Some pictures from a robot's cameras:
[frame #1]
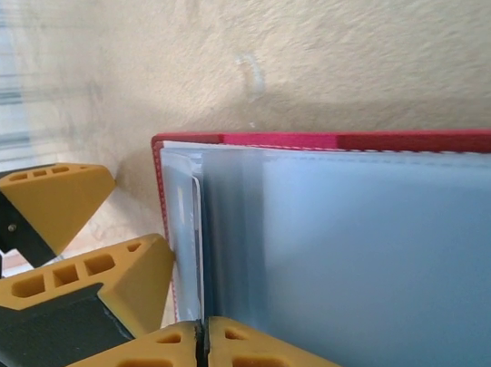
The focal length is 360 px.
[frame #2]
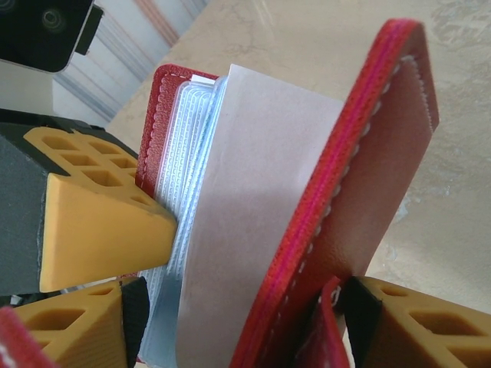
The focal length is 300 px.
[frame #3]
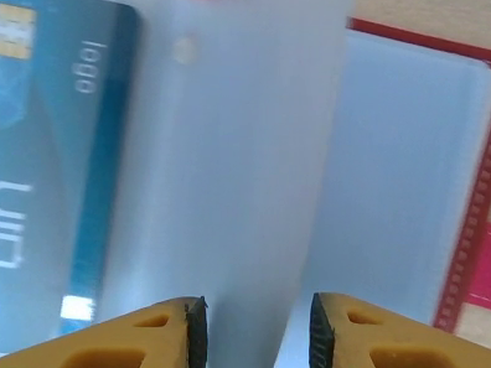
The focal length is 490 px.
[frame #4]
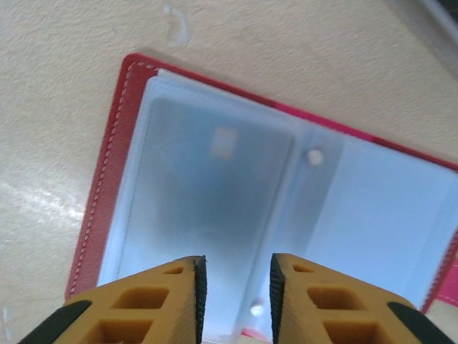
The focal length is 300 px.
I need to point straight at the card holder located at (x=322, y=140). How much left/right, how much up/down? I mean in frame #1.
26 mm to the right, 50 mm up

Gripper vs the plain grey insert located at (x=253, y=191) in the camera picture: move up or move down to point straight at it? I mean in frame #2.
up

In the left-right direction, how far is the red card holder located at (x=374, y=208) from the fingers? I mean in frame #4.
60 mm to the right

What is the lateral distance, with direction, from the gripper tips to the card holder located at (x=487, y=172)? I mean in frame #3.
57 mm to the right

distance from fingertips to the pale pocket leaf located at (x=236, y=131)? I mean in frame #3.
roughly 39 mm

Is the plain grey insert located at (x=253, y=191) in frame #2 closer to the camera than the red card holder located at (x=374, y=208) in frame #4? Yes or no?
yes

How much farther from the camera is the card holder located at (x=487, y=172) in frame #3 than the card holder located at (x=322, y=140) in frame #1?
43 mm

